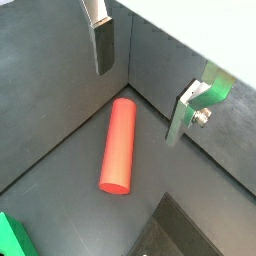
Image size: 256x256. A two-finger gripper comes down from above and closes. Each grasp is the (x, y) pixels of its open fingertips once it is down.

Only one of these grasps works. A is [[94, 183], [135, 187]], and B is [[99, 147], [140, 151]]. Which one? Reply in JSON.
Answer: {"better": "B", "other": "off_balance"}

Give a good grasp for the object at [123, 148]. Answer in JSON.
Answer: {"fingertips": [[102, 142], [138, 148]]}

